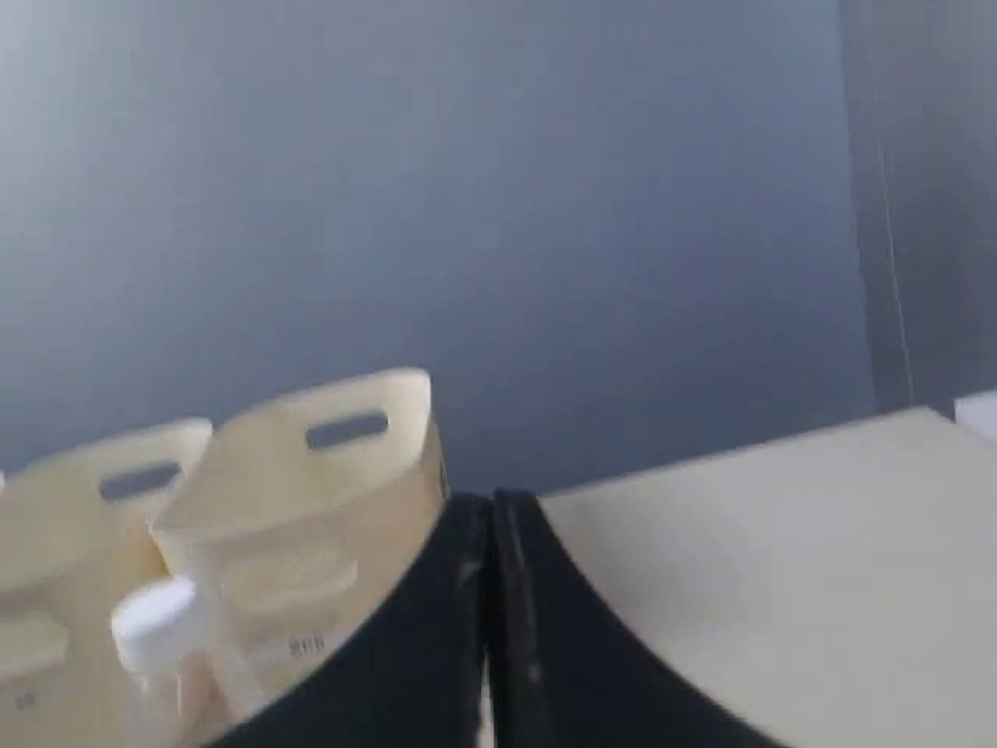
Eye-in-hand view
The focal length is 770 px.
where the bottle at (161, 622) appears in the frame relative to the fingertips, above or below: Below.
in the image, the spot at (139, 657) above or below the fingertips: Below.
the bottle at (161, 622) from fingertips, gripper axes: 5.7 in to the left, 6.4 in down and 7.0 in forward.
